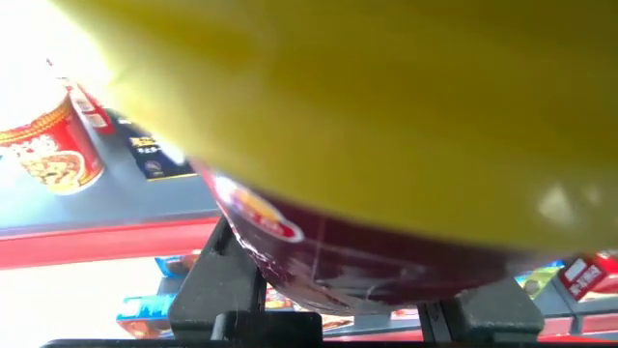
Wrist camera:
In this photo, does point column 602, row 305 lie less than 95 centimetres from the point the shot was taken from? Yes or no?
yes
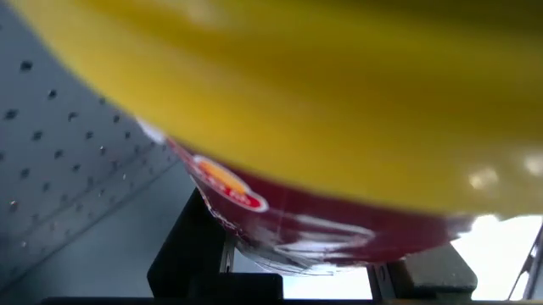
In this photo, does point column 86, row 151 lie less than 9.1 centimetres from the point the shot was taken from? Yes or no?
no
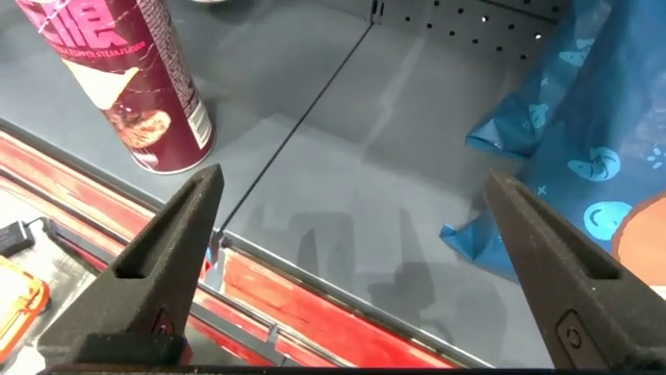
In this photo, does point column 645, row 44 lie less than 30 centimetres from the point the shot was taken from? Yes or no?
yes
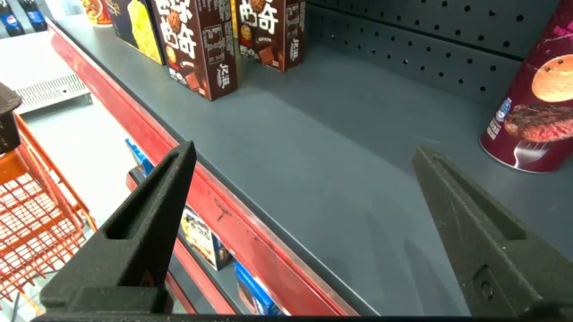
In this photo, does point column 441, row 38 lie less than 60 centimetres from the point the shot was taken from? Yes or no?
yes
